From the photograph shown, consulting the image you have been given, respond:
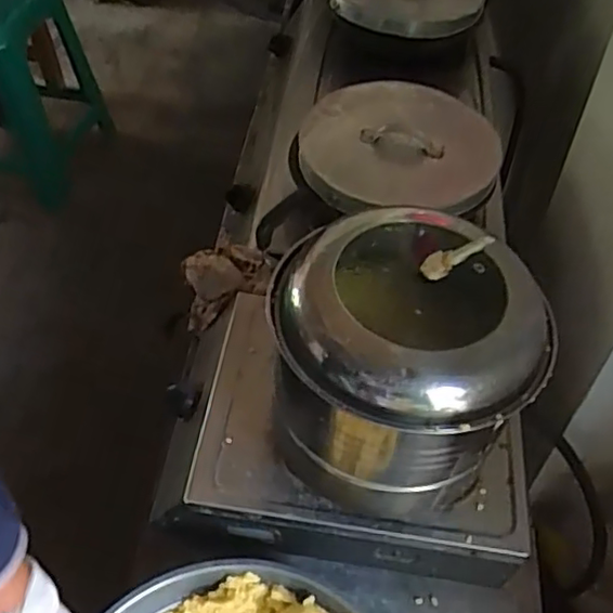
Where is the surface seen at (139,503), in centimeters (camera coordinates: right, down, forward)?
(-40.3, 47.3, 161.6)

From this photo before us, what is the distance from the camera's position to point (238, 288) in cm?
84.7

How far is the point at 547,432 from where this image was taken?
88.4 centimetres

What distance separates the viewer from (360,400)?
19.98 inches

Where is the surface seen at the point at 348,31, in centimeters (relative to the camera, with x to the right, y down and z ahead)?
(6.5, -43.2, 108.4)

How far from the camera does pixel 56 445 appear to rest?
5.247ft

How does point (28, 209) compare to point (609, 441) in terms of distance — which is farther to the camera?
point (28, 209)

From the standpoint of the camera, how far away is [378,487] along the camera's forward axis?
57.8 centimetres

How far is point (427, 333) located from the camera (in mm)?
561

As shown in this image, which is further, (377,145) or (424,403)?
(377,145)

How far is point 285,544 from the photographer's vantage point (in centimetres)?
69.1

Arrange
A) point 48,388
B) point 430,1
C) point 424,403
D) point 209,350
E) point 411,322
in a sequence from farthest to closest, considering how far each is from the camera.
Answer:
point 48,388 → point 430,1 → point 209,350 → point 411,322 → point 424,403

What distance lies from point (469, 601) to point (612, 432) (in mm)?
326

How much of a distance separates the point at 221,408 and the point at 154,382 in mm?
956

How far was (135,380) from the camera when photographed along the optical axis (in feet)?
5.414

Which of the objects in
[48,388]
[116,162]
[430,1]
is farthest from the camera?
[116,162]

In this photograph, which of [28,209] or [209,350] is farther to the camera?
[28,209]

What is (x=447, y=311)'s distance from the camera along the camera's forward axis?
56.0 cm

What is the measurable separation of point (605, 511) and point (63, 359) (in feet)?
4.046

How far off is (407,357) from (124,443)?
1.274 metres

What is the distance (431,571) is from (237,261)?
16.76 inches

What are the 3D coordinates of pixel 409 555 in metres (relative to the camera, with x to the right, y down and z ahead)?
(0.102, 0.246, 0.671)

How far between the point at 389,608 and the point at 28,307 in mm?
1261
